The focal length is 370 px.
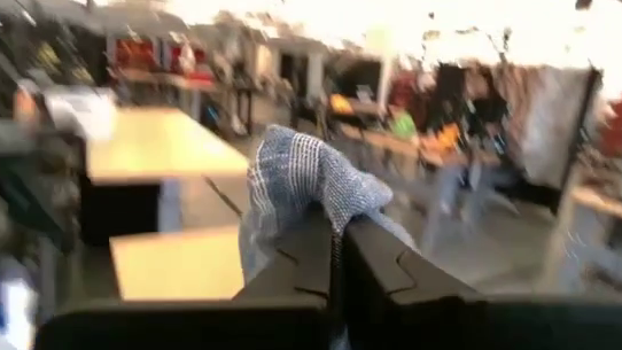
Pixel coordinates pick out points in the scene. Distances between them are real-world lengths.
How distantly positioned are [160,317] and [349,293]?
0.172ft

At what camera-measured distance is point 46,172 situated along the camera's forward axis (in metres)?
0.26

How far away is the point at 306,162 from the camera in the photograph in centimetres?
10.2

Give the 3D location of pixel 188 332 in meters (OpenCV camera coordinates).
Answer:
(-0.011, 0.015, 0.035)

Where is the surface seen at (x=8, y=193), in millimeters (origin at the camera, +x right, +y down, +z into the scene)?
(-209, 13, 246)

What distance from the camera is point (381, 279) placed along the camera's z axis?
0.07 m

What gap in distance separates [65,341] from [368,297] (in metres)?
0.05

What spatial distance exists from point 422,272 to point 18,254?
269 mm

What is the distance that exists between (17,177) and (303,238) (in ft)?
0.86

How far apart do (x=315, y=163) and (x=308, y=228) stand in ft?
0.07

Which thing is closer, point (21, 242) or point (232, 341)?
point (232, 341)

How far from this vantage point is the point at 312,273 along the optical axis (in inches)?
2.63

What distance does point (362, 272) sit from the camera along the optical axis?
7.2cm

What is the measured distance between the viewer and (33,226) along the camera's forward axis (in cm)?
25.4

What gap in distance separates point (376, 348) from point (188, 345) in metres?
0.04

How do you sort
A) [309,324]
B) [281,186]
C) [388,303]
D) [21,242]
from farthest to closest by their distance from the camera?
[21,242] > [281,186] > [388,303] > [309,324]

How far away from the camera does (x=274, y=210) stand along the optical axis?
10.4cm

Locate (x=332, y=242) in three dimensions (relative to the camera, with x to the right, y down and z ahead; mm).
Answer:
(5, 15, 84)

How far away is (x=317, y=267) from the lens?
0.226ft

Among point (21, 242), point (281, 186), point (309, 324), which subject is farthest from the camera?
point (21, 242)

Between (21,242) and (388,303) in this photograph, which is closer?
(388,303)

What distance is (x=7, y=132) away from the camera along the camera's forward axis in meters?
0.24
